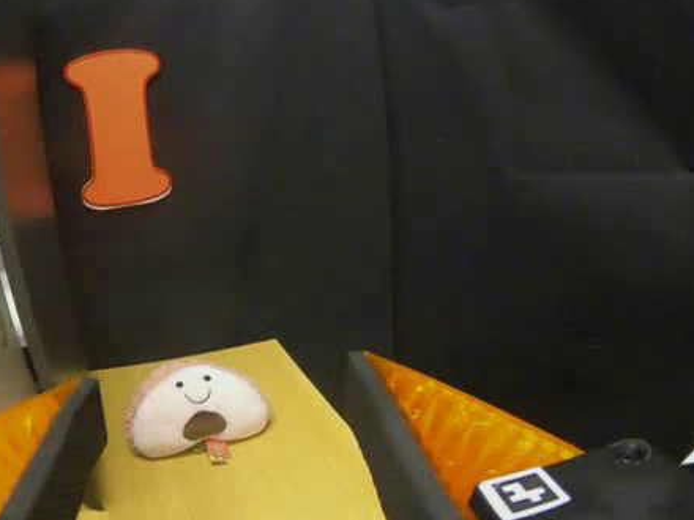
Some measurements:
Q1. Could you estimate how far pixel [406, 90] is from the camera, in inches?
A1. about 40.0 inches

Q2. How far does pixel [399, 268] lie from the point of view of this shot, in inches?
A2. about 46.3 inches

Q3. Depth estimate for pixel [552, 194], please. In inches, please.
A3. about 34.9 inches

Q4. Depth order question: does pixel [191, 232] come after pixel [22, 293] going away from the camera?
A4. yes

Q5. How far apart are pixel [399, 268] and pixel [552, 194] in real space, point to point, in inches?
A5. about 16.5 inches

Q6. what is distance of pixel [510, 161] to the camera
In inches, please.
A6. about 36.5 inches

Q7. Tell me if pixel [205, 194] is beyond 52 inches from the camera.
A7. no

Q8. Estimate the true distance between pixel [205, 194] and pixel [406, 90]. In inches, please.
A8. about 19.4 inches

